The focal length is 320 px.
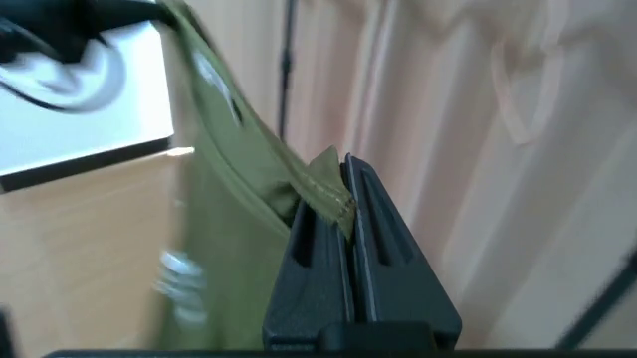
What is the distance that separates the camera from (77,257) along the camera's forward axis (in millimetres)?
1224

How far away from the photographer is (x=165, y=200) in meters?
1.54

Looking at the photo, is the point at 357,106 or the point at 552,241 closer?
the point at 552,241

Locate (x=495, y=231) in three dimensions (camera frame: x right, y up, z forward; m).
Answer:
(0.392, -0.112, 0.702)

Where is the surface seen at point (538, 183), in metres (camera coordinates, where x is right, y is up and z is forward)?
(0.425, -0.007, 0.609)

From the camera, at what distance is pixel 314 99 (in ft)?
2.94

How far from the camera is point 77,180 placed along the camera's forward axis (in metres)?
1.61

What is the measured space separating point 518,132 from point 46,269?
1545 mm

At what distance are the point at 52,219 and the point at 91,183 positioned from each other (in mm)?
271

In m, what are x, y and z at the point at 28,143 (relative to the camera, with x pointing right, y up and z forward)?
(-1.341, 0.169, 1.475)

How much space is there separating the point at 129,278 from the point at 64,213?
555 millimetres

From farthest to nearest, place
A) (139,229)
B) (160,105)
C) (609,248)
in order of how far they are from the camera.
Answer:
(160,105) > (139,229) > (609,248)

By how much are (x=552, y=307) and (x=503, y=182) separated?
29.5 centimetres

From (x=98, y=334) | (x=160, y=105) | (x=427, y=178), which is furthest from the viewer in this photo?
(x=160, y=105)

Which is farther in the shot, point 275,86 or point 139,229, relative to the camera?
point 139,229

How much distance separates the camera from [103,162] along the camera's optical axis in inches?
67.50

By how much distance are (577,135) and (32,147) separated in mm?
2021

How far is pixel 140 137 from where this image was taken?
179.9cm

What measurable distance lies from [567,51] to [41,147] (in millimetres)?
1987

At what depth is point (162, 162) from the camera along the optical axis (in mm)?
1789

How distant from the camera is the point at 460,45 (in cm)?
60.4

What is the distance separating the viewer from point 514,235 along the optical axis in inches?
26.67
